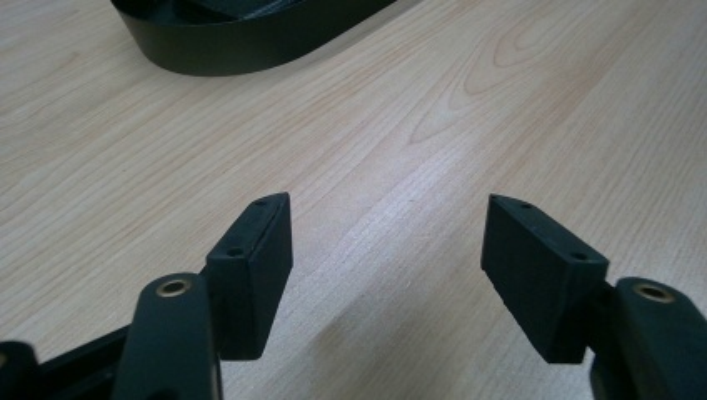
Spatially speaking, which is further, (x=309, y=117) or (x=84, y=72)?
(x=84, y=72)

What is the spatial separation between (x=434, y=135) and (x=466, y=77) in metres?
0.049

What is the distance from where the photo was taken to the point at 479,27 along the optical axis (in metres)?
0.225

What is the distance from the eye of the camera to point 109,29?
25.5cm

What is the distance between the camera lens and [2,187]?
172 millimetres

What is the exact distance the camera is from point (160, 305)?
0.062 metres

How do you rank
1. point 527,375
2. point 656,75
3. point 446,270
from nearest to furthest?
point 527,375 < point 446,270 < point 656,75

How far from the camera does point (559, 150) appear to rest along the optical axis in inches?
6.37

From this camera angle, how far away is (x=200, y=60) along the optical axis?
204 mm

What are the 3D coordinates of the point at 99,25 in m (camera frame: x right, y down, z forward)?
(-0.183, -0.126, 0.258)

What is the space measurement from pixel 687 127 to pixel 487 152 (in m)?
0.092

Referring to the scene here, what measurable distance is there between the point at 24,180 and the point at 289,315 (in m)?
0.153

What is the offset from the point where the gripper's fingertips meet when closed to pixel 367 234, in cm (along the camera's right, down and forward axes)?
(-0.4, 0.6, 3.0)

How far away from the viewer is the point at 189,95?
0.668 feet

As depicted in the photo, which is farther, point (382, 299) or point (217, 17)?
point (217, 17)

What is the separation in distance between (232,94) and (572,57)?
0.626 ft

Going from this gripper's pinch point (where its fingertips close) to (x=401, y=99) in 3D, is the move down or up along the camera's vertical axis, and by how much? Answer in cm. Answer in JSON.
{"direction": "up", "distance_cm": 6.1}

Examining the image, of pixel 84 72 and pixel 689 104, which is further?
pixel 84 72

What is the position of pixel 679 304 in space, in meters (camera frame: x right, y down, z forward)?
(0.055, 0.017, 0.060)

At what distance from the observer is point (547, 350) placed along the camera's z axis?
7.4 cm

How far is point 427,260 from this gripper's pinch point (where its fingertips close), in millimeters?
32

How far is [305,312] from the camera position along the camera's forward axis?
0.127 m

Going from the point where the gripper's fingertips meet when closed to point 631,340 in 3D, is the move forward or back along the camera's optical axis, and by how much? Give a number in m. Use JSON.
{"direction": "back", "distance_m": 0.058}

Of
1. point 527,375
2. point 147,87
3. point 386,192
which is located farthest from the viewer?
point 147,87

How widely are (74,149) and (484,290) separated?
8.12 inches

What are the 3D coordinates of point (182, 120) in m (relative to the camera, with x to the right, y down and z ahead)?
(-0.091, -0.042, 0.192)

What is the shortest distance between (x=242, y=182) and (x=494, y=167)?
0.369ft
